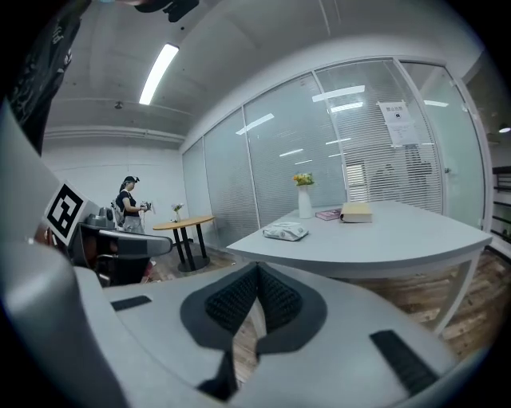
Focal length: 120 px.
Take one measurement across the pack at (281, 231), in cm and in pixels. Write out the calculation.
Real size ≈ 20.4 cm
Endpoints: (263, 231), (307, 231)
Size in the image = 307 − 263 = 44 px
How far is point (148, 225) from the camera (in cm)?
221.1
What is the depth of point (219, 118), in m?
1.902
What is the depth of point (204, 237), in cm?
265.0
